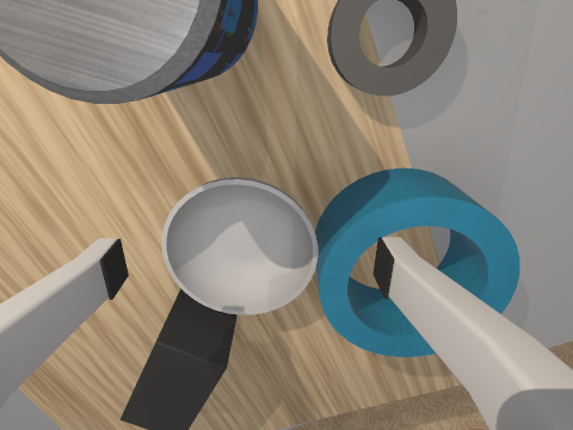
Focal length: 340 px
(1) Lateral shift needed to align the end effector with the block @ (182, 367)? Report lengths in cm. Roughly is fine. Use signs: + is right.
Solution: -5
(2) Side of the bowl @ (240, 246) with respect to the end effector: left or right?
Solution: left
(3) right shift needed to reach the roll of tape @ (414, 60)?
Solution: Yes.
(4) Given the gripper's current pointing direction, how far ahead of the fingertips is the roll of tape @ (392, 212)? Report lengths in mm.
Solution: 34
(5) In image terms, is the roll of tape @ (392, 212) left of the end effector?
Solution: No.
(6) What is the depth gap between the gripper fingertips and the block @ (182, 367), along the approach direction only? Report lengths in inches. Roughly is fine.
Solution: 1
